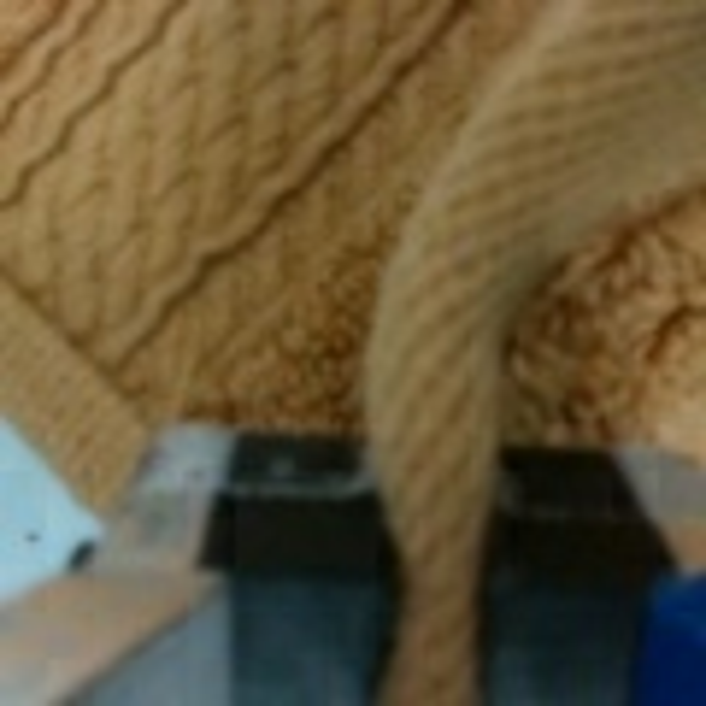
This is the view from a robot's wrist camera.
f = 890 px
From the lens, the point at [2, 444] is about 6.4 inches away.
